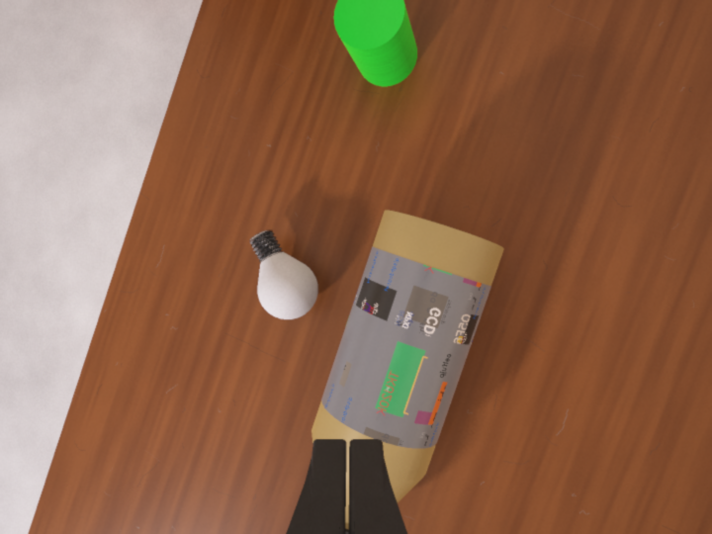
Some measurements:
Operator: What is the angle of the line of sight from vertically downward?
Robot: Approx. 14°
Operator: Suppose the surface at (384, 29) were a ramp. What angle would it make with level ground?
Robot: Approx. 0°
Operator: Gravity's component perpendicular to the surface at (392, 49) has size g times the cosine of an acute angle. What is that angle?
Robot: Approx. 90°
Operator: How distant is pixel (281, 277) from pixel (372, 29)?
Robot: Approx. 0.104 m
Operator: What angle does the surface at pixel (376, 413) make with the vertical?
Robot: Approx. 88°
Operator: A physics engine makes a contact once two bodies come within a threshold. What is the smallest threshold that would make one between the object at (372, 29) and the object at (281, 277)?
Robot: Approx. 0.080 m
